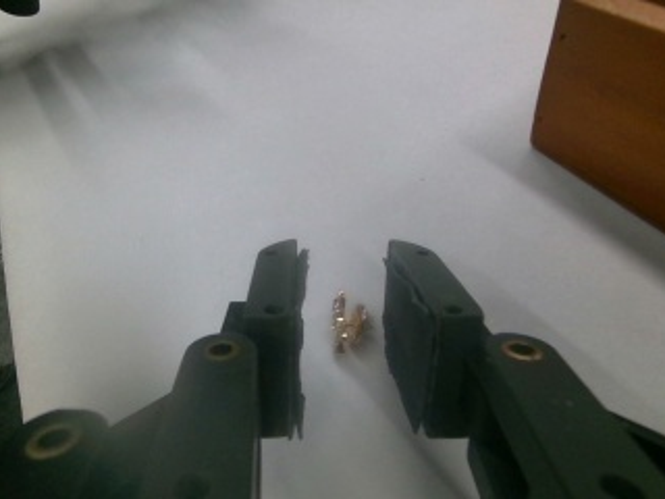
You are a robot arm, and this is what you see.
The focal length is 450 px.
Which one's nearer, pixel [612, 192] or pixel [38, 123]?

pixel [612, 192]

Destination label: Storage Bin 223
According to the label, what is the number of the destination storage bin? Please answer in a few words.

Storage Bin 223

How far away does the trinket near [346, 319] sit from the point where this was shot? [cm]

13.1 cm

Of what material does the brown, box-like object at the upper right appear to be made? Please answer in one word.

Wood

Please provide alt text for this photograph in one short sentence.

The open jaws of a dark gripper are positioned around a small, shiny, gold-coloured item on a white surface.

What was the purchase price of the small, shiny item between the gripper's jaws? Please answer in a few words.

The photo cannot show its price.

